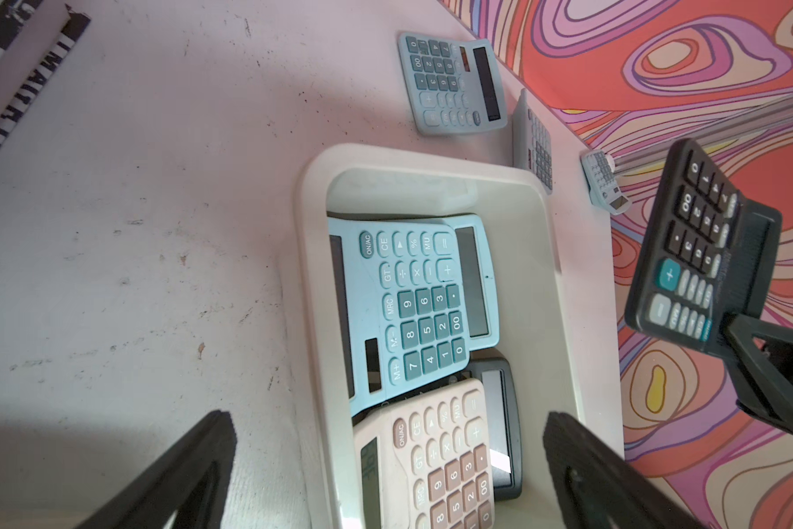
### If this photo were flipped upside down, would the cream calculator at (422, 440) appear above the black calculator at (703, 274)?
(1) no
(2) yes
2

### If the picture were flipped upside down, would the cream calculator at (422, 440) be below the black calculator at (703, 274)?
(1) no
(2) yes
1

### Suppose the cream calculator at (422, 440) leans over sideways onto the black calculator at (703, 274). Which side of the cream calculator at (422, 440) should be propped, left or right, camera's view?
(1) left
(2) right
2

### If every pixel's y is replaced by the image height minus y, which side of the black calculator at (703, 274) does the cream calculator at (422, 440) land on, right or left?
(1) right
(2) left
2

